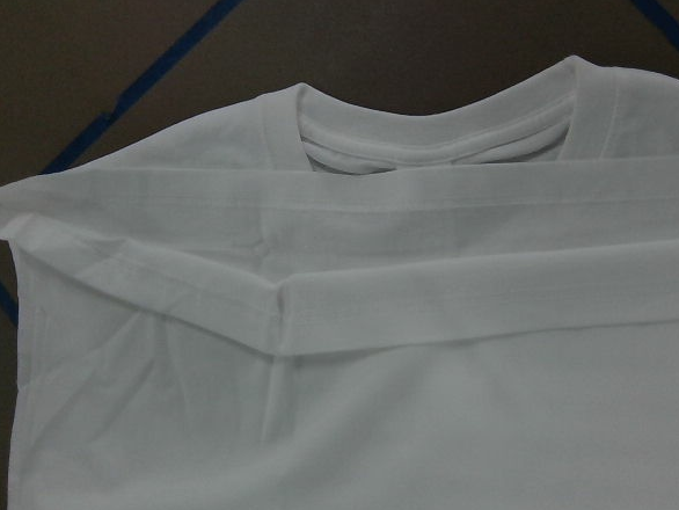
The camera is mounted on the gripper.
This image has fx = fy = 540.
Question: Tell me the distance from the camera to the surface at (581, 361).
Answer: around 28.0 centimetres

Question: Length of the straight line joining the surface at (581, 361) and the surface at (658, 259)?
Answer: around 6.5 centimetres

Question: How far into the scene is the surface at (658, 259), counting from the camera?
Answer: around 26.9 centimetres

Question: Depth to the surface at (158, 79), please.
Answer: around 31.7 centimetres

